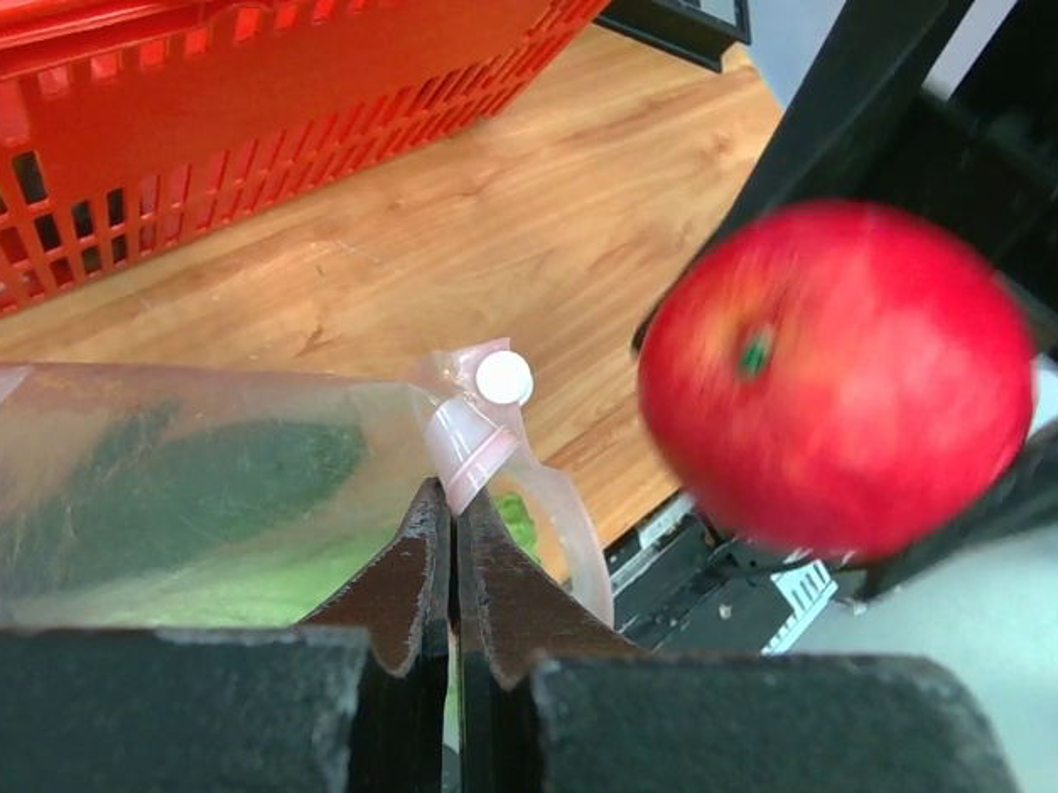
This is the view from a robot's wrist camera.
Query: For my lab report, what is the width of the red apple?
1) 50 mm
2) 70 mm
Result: 2
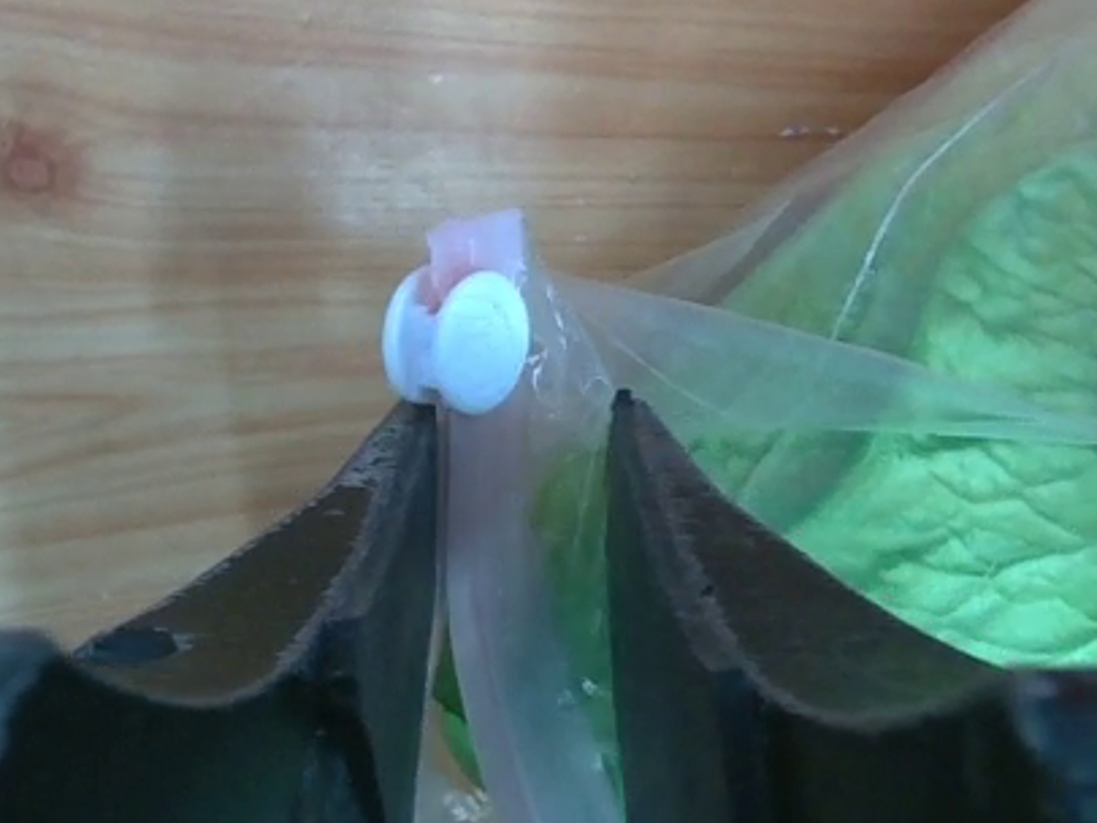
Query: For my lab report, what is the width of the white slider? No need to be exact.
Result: 18 mm
